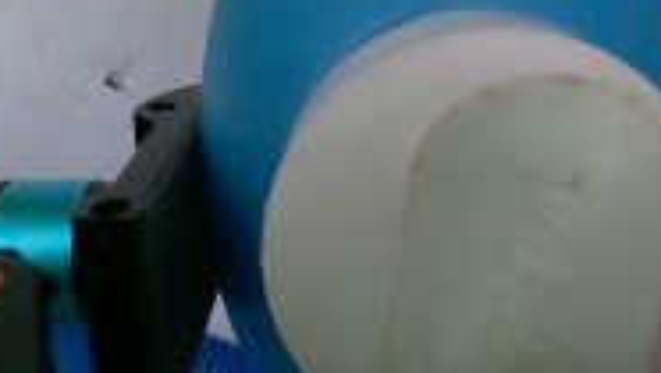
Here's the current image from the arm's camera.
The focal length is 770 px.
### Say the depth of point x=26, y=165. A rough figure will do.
The camera is 314 mm from point x=26, y=165.

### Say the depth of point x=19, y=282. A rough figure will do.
The camera is 73 mm from point x=19, y=282.

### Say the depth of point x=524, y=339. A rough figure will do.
The camera is 66 mm from point x=524, y=339.

